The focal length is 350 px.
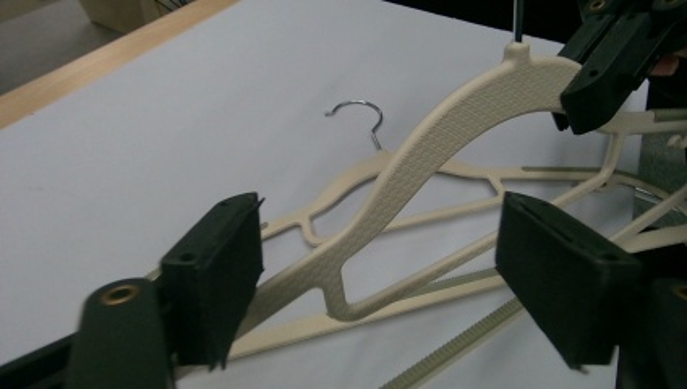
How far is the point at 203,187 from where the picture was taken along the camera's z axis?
276 mm

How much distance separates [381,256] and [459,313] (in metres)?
0.06

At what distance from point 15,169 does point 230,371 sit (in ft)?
0.84

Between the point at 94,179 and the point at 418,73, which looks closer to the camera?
the point at 94,179

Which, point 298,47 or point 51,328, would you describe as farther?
point 298,47

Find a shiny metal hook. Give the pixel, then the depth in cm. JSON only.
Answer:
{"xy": [381, 115], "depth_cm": 32.8}

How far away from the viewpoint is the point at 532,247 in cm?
8.4

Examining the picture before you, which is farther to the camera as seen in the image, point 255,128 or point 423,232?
point 255,128

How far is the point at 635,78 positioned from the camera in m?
0.13

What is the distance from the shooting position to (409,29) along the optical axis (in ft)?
1.43

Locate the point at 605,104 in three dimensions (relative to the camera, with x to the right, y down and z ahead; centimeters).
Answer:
(9.6, -3.3, 12.8)

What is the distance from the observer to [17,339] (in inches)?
7.95

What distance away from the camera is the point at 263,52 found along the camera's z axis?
40.1 cm

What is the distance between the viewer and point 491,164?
0.949ft

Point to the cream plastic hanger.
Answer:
[454,122]

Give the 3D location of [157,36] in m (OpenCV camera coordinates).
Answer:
(-0.246, -0.209, 0.462)

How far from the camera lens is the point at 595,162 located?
0.29m

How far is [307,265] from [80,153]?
0.30 meters

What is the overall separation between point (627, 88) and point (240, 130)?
27.4cm
